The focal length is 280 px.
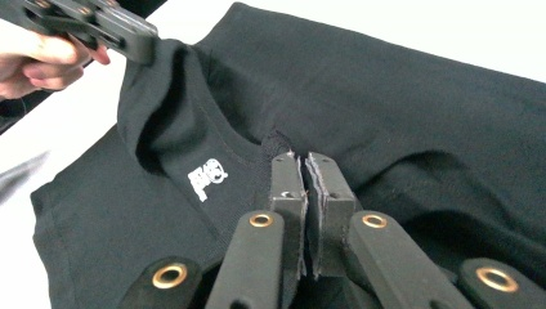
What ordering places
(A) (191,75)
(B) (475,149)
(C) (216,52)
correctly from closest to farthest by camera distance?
(B) (475,149) → (A) (191,75) → (C) (216,52)

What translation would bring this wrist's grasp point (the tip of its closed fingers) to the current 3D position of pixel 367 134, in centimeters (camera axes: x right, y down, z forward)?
(5.0, -1.9, 6.0)

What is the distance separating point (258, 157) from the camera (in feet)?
0.57

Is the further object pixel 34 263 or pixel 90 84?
pixel 90 84

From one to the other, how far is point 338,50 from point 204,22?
0.22 metres

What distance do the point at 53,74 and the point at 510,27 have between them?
13.50 inches

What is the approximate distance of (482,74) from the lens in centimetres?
16.5

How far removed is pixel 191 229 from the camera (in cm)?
19.0

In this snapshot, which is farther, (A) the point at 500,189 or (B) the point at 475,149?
(B) the point at 475,149

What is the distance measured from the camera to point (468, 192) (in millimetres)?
108

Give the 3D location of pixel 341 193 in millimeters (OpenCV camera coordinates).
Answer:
(20, 12, 83)

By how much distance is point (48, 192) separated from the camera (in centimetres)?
28.8

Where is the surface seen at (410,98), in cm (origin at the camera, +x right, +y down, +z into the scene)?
(8.8, -3.6, 17.8)

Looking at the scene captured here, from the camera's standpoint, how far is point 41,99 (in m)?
0.43

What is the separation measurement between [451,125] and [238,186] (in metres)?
0.13

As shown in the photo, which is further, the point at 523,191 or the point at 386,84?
the point at 386,84

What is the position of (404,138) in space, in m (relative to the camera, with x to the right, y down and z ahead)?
(0.076, -0.009, 0.159)

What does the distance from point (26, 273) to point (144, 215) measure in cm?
12.5

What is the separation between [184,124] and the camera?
207mm

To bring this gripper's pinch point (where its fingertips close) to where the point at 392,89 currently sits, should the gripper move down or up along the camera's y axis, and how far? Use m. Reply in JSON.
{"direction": "up", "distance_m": 0.050}

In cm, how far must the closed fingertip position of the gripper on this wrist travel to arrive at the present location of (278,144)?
5.9

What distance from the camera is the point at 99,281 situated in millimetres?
199

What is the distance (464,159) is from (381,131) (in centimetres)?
4.5

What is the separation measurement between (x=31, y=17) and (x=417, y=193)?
0.823ft

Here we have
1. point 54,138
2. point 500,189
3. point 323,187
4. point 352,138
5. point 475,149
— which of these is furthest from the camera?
point 54,138

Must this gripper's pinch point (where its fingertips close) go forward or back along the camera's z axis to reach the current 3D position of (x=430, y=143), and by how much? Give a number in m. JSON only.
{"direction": "forward", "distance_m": 0.042}

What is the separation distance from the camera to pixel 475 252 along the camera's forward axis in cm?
9.5
